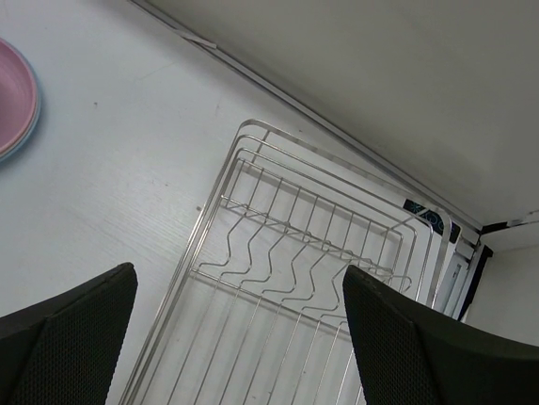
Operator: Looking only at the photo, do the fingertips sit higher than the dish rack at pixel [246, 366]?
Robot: yes
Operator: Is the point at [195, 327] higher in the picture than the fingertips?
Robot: no
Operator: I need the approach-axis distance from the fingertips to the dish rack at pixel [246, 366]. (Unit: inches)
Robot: 3.5 in
